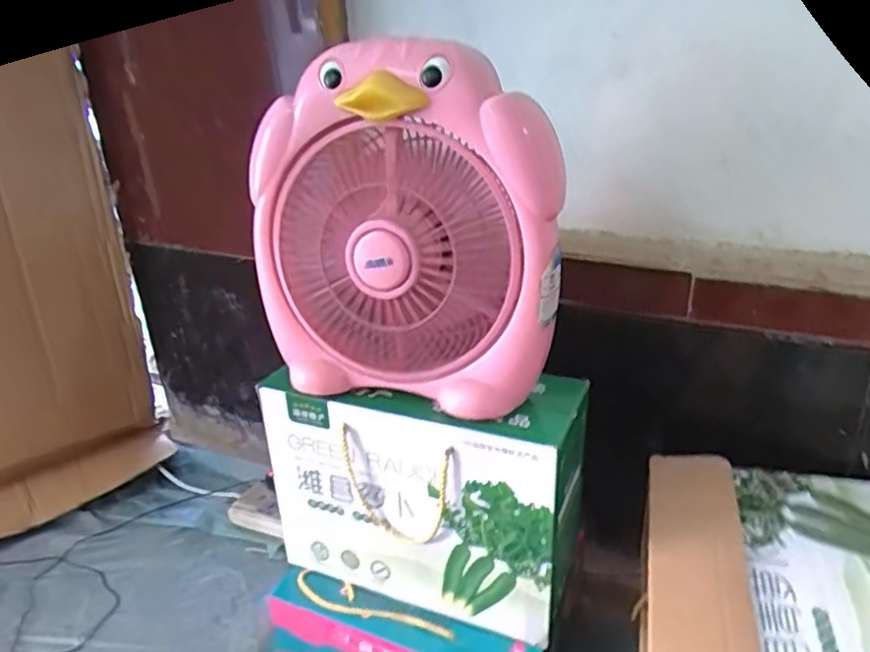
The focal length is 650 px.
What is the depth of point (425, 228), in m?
0.606
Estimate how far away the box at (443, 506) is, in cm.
78.0
